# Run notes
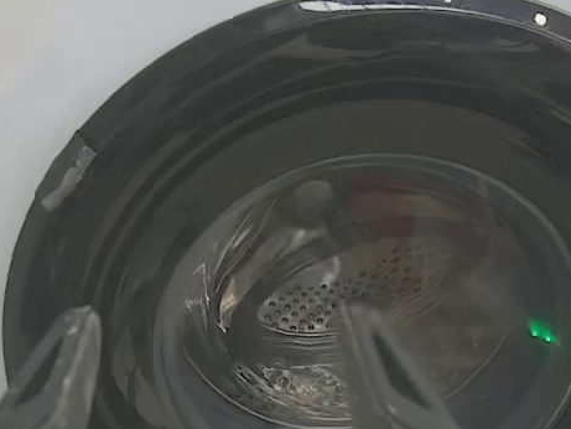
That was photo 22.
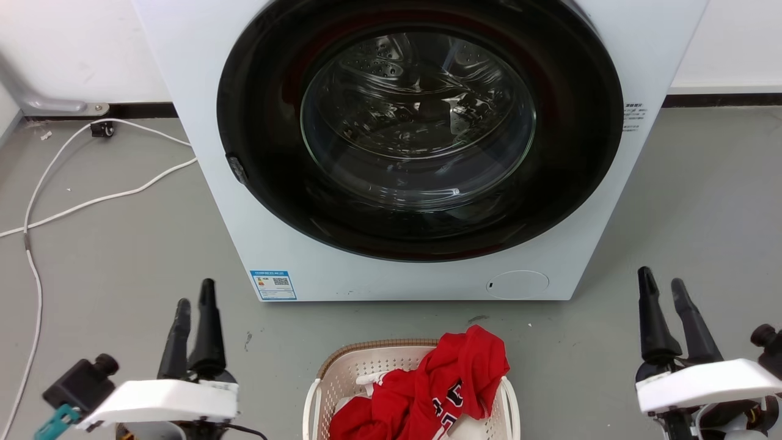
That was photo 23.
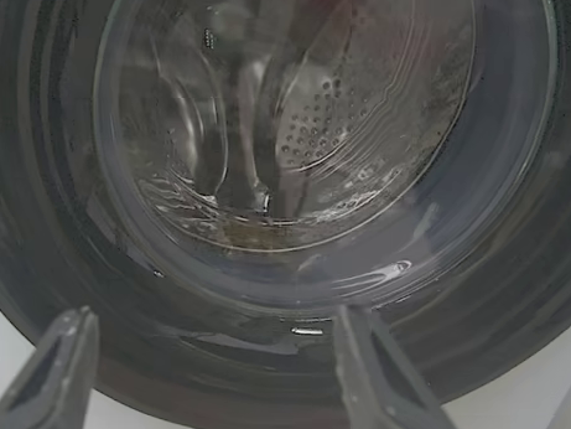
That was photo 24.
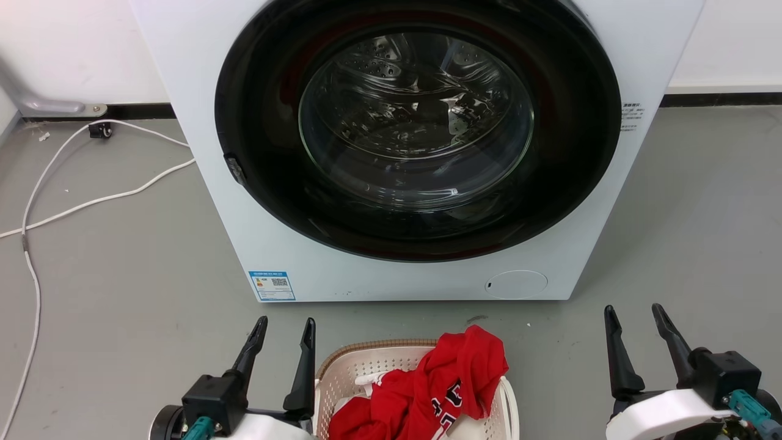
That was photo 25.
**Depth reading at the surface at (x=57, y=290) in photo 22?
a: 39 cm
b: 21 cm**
a

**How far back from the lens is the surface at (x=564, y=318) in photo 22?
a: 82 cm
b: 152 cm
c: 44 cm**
c

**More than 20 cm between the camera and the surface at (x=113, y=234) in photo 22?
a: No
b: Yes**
b

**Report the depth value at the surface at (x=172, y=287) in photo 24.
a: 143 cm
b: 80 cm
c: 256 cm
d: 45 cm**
d

